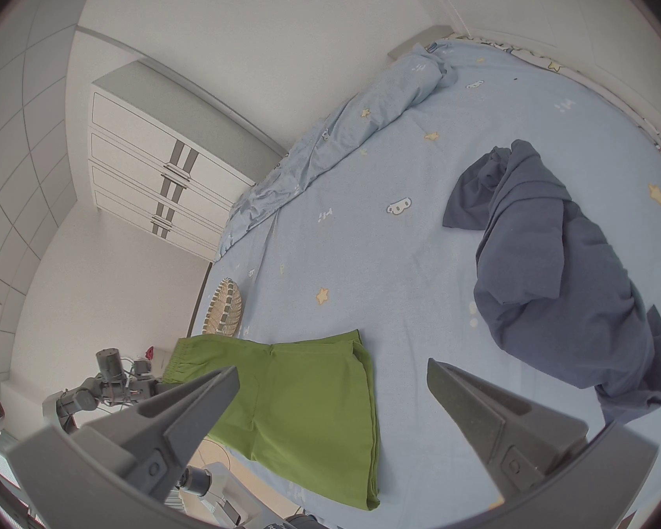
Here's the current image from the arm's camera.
<question>Looking at this photo, what's the depth of the spot at pixel (x=308, y=455)?
(a) 73.2 centimetres
(b) 128.3 centimetres
(c) 41.8 centimetres
(d) 23.8 centimetres</question>
<answer>d</answer>
<question>Compute the depth of the spot at pixel (x=239, y=240) in camera coordinates.
(a) 165.8 centimetres
(b) 73.6 centimetres
(c) 248.9 centimetres
(d) 110.4 centimetres</question>
<answer>d</answer>
<question>How far off is the spot at pixel (x=308, y=455) from the spot at pixel (x=355, y=246)?
(a) 38.7 centimetres
(b) 27.5 centimetres</question>
<answer>a</answer>
<question>Depth to the spot at pixel (x=167, y=134), please.
(a) 45.9 centimetres
(b) 99.4 centimetres</question>
<answer>b</answer>
<question>I want the one farther from the camera, the spot at pixel (x=355, y=246) or the spot at pixel (x=207, y=97).
(a) the spot at pixel (x=207, y=97)
(b) the spot at pixel (x=355, y=246)</question>
<answer>a</answer>
<question>Estimate how far the spot at pixel (x=167, y=134) lies from the spot at pixel (x=207, y=97) in the physical scene.
(a) 51.1 centimetres
(b) 35.6 centimetres
(c) 73.5 centimetres</question>
<answer>a</answer>
<question>Work out how far the spot at pixel (x=365, y=125) is from the camera's viewpoint.
(a) 251.8 centimetres
(b) 55.5 centimetres
(c) 118.2 centimetres
(d) 536.3 centimetres</question>
<answer>b</answer>
